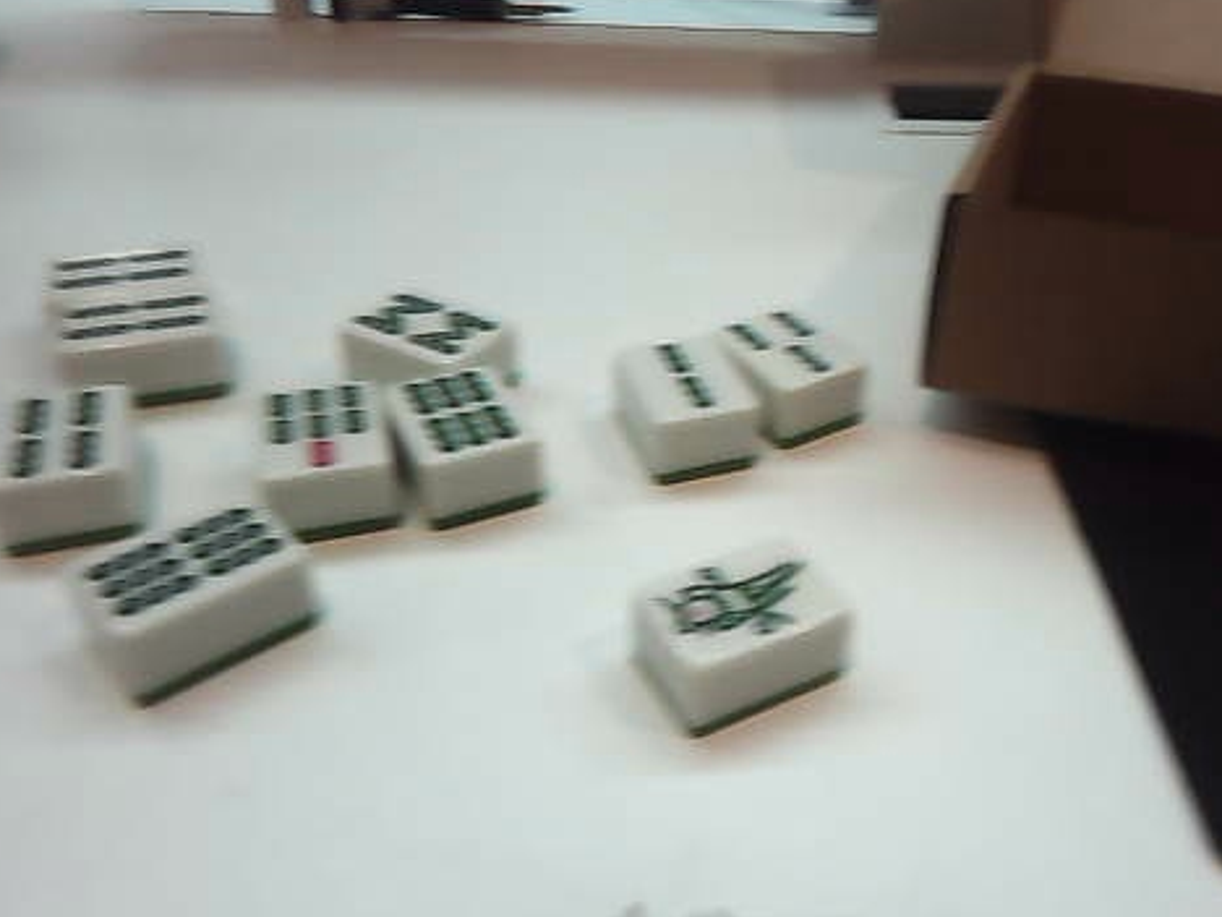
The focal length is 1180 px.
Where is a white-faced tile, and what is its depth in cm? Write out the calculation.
Location: (745, 630)
Edges: (642, 675), (834, 593)
Span in the image = sqrt((834 - 642)^2 + (675 - 593)^2) = 209 px
Real span ≈ 4.9 cm
Depth = focal length * real span / span in the image = 1180 * 4.9 / 209 = 27.7 cm
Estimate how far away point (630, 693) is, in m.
0.278
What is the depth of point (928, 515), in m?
0.340
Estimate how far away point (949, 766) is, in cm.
26.7
